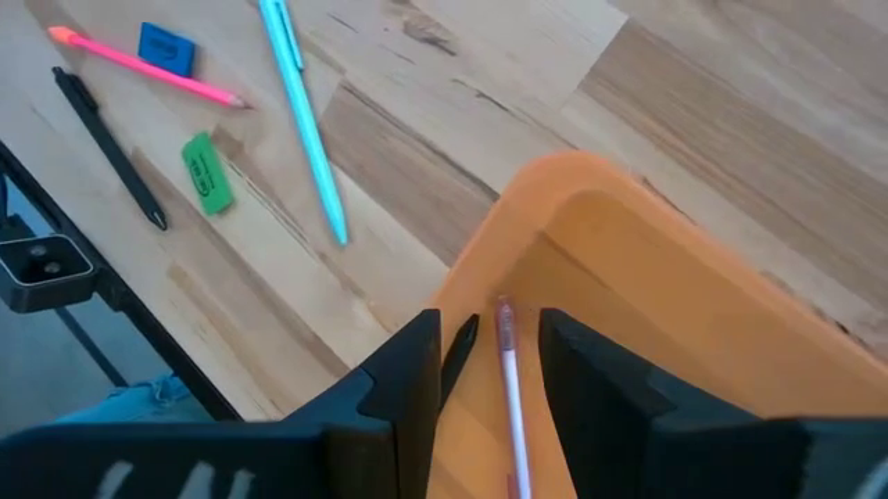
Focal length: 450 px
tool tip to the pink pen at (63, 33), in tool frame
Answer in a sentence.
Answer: The displacement from the fingertips to the pink pen at (63, 33) in the end-effector frame is 276 millimeters left, 87 millimeters up and 238 millimeters forward.
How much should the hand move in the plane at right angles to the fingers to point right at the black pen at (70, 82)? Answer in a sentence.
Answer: Depth aside, aligning with the black pen at (70, 82) needs a move of 278 millimeters left and 56 millimeters up.
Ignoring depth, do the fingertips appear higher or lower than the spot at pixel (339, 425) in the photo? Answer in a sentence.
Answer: In the photo, the fingertips appear higher than the spot at pixel (339, 425).
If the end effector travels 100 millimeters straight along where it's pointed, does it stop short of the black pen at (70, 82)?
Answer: Yes
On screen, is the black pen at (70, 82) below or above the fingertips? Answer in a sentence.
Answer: The black pen at (70, 82) appears above the fingertips in the picture.
